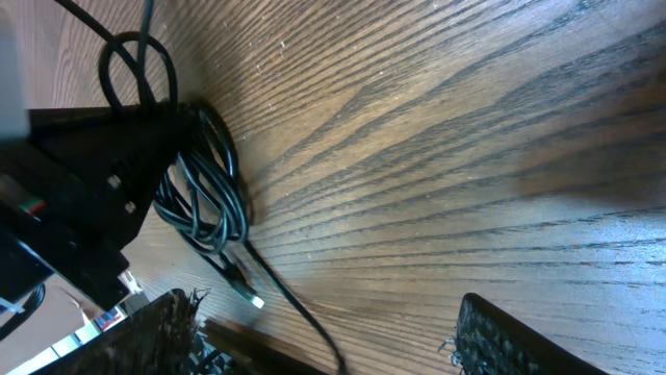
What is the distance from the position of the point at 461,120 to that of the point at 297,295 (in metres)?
0.19

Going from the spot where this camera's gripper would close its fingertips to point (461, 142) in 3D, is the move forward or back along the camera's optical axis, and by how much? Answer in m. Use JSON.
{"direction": "forward", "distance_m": 0.019}

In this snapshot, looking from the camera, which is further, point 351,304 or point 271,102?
point 351,304

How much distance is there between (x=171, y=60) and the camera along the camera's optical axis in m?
0.21

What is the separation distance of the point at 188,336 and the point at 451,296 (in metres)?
0.11

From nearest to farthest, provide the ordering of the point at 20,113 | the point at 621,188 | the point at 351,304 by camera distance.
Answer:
the point at 621,188 < the point at 20,113 < the point at 351,304

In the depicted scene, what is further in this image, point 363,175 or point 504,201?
point 363,175

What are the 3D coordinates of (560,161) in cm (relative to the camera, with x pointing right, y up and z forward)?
(6.7, 0.7, 9.7)

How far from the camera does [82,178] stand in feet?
0.48

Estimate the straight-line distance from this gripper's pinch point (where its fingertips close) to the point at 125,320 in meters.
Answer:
0.05

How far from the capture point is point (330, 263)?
0.659 ft

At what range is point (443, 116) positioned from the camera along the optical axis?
0.11 m

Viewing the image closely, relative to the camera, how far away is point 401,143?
0.13 m

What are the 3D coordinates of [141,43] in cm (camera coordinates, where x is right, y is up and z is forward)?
(-12.1, 9.1, 21.4)

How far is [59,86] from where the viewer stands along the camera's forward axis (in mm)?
403

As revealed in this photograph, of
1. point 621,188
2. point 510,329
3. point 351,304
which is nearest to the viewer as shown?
point 510,329

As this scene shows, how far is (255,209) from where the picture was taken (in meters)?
0.23

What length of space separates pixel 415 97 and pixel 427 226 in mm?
54

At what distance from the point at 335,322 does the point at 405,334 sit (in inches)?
2.40

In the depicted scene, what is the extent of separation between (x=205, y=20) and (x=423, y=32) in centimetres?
11.8

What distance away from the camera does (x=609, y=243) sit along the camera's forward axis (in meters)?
0.10

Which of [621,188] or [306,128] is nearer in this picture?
[621,188]

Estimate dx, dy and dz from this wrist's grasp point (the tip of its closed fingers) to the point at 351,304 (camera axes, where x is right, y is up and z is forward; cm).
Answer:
(1.3, -3.9, 11.3)

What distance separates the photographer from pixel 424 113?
118 millimetres

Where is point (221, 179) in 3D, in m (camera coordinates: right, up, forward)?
(-0.071, 0.004, 0.219)

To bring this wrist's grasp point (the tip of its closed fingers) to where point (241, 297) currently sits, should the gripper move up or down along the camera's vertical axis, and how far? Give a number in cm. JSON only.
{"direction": "down", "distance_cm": 7.6}

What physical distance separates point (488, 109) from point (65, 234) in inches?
6.59
